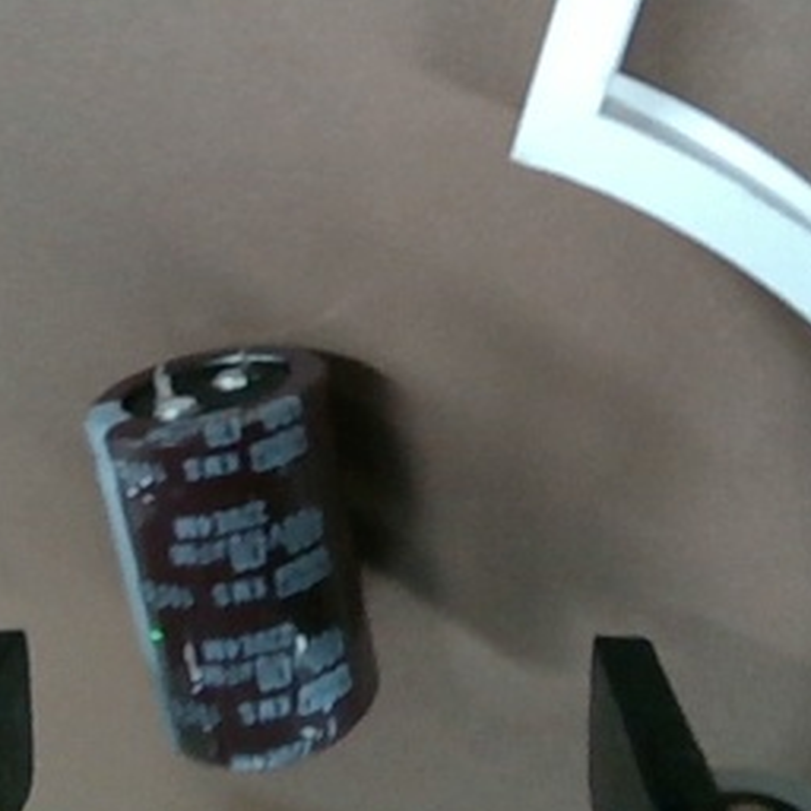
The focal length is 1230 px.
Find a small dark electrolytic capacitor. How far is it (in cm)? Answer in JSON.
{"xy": [217, 460], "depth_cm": 14.3}
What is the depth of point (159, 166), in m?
0.163
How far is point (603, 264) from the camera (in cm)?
15.3
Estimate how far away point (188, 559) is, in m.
0.146
